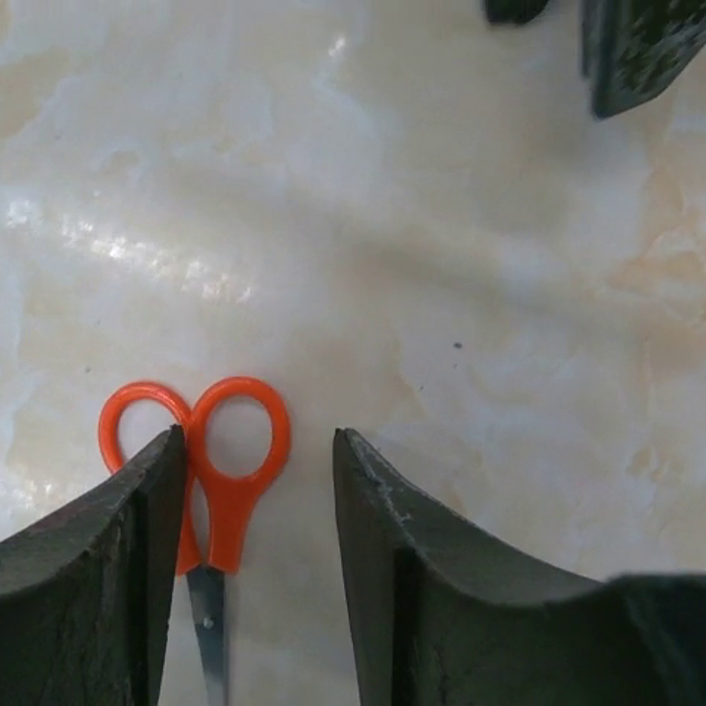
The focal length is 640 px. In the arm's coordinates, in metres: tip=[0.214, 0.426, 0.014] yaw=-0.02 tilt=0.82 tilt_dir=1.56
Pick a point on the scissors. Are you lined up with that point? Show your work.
Scissors: pixel (234, 493)
Where the gripper would land, going straight down: (258, 442)
Offset right in the picture ≈ -0.006 m
Offset up in the picture ≈ -0.012 m
Picture right, in the arm's axes = (cos(yaw), sin(yaw)) = (cos(-0.02), sin(-0.02)) = (1.000, -0.020)
Picture up, in the arm's axes = (-sin(yaw), cos(yaw)) = (0.020, 1.000)
Move = offset right · picture right + offset up · picture up = -0.006 · (1.000, -0.020) + (-0.012) · (0.020, 1.000) = (-0.006, -0.012) m
Target = tip + move = (0.214, 0.426) + (-0.006, -0.012) = (0.208, 0.414) m
Distance to move = √((-0.006)² + (-0.012)²) = 0.013 m
Lined up (within 0.02 m)? 0.013 < 0.02, so yes
